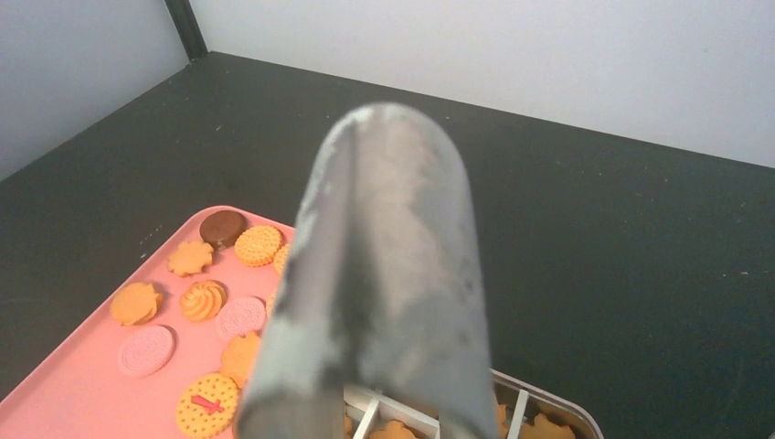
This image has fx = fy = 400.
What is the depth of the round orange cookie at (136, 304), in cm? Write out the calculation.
Physical size: about 4.4 cm
Edge pixels: (111, 304), (160, 304)
Apparent size = 160 - 111 = 49 px
Distance from the camera = focal length * physical size / apparent size = 400 * 4.4 / 49 = 35.9 cm
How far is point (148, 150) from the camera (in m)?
0.54
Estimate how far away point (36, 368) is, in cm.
33.3
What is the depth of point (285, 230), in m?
0.41
